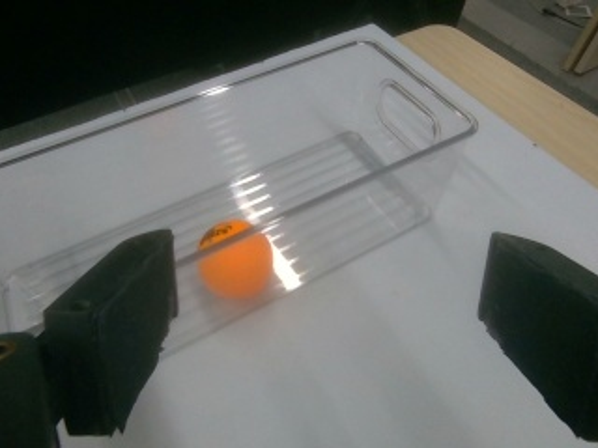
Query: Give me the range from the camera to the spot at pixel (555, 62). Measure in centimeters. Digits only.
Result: 150.4
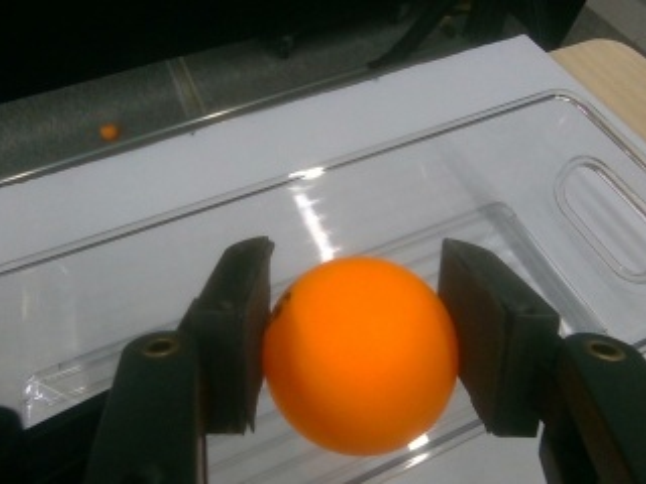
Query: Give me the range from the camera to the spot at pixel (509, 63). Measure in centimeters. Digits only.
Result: 30.4
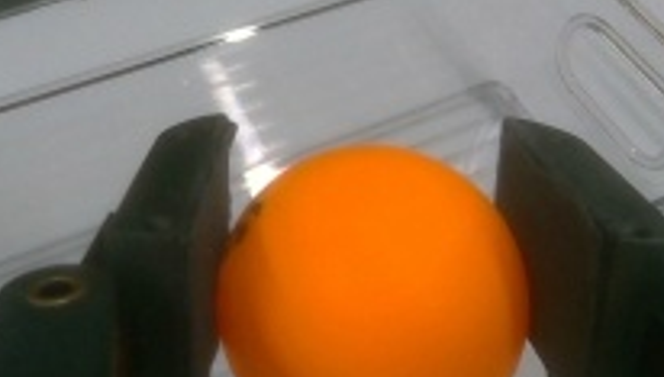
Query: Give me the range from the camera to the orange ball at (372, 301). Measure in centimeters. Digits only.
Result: 7.9
